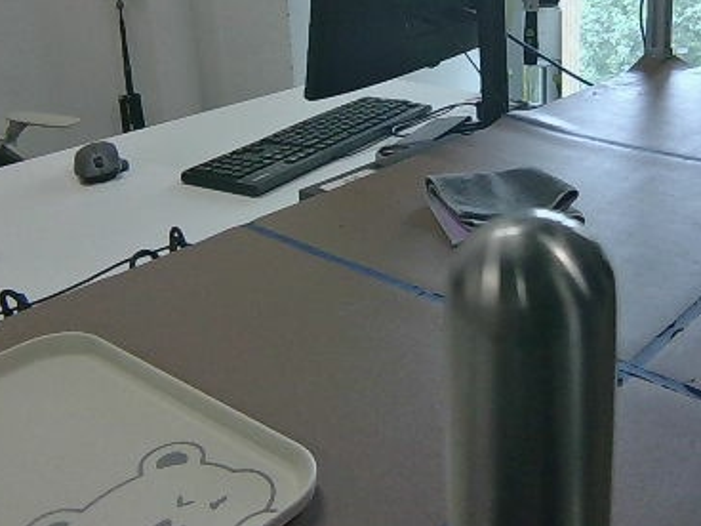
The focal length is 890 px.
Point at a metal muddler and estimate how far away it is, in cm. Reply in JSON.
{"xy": [530, 294], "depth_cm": 10.0}
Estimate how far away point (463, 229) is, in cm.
77.6
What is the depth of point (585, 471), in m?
0.10
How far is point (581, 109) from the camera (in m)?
1.16
